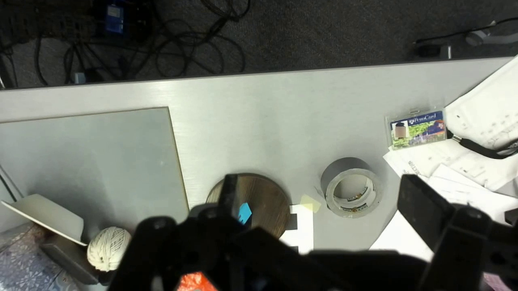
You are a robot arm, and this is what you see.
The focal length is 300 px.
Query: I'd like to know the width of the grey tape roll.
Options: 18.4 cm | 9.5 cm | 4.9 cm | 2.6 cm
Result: 9.5 cm
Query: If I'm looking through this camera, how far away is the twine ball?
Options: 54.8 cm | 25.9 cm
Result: 54.8 cm
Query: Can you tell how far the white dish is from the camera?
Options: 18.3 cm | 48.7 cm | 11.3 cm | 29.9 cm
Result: 48.7 cm
